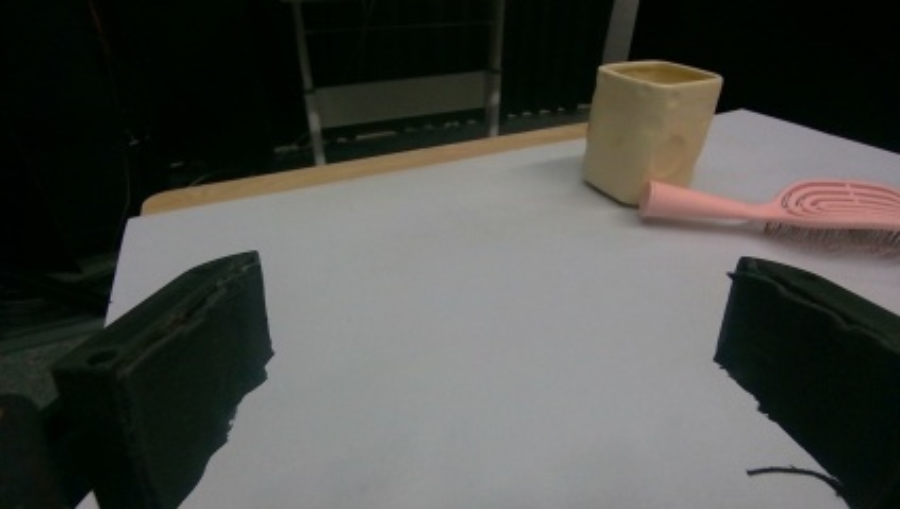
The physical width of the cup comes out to 9.7 cm.
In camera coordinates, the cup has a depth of 36.6 cm.
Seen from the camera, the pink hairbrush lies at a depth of 36.2 cm.
